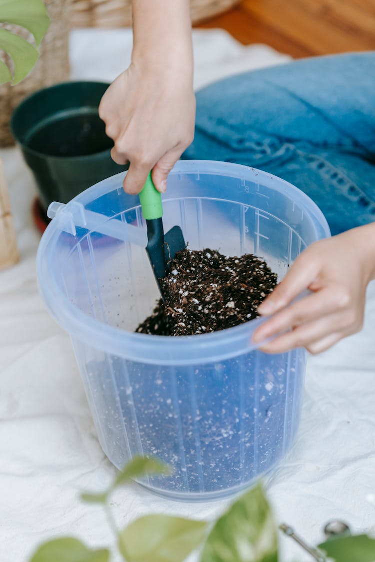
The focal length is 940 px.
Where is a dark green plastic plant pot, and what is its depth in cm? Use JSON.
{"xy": [64, 139], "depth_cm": 128.0}
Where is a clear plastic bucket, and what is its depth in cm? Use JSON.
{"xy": [180, 374], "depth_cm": 82.1}
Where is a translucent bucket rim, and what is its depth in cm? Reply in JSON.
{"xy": [149, 342], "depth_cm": 77.0}
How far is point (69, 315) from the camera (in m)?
0.795
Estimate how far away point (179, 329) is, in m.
0.900
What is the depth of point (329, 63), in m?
1.224
